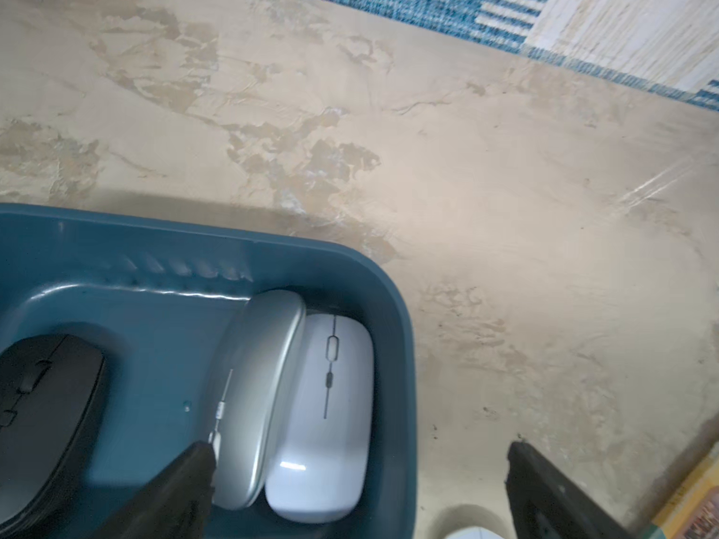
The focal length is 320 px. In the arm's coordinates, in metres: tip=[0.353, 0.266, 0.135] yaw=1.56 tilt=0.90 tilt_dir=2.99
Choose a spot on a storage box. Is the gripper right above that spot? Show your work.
Storage box: at (21, 271)
Spot straight below the gripper: (332, 450)
Error right in the image: about -0.184 m
Error up in the image: about 0.085 m
Image right, in the arm's axes = (cos(yaw), sin(yaw)) = (cos(1.56), sin(1.56)) = (0.011, 1.000)
Image up, in the arm's axes = (-sin(yaw), cos(yaw)) = (-1.000, 0.011)
Move = error right * image right + error up * image up = -0.184 * (0.011, 1.000) + 0.085 * (-1.000, 0.011) = (-0.087, -0.183) m
New position = tip + move = (0.353, 0.266) + (-0.087, -0.183) = (0.266, 0.083) m
Length of the move = sqrt((-0.087)^2 + (-0.183)^2) = 0.203 m
Lined up (within 0.02 m)? 0.203 >= 0.02, so no
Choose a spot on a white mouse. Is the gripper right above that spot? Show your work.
White mouse: at (314, 482)
Spot straight below the gripper: (332, 450)
Error right in the image: about -0.009 m
Error up in the image: about -0.015 m
Image right, in the arm's axes = (cos(yaw), sin(yaw)) = (cos(1.56), sin(1.56)) = (0.011, 1.000)
Image up, in the arm's axes = (-sin(yaw), cos(yaw)) = (-1.000, 0.011)
Move = error right * image right + error up * image up = -0.009 * (0.011, 1.000) + (-0.015) * (-1.000, 0.011) = (0.015, -0.009) m
New position = tip + move = (0.353, 0.266) + (0.015, -0.009) = (0.368, 0.257) m
Length of the move = sqrt(0.015^2 + (-0.009)^2) = 0.017 m
Lined up (within 0.02 m)? 0.017 < 0.02, so yes
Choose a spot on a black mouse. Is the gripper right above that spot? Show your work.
Black mouse: at (2, 472)
Spot straight below the gripper: (332, 450)
Error right in the image: about -0.153 m
Error up in the image: about -0.010 m
Image right, in the arm's axes = (cos(yaw), sin(yaw)) = (cos(1.56), sin(1.56)) = (0.011, 1.000)
Image up, in the arm's axes = (-sin(yaw), cos(yaw)) = (-1.000, 0.011)
Move = error right * image right + error up * image up = -0.153 * (0.011, 1.000) + (-0.010) * (-1.000, 0.011) = (0.008, -0.153) m
New position = tip + move = (0.353, 0.266) + (0.008, -0.153) = (0.361, 0.113) m
Length of the move = sqrt(0.008^2 + (-0.153)^2) = 0.153 m
Lined up (within 0.02 m)? 0.153 >= 0.02, so no
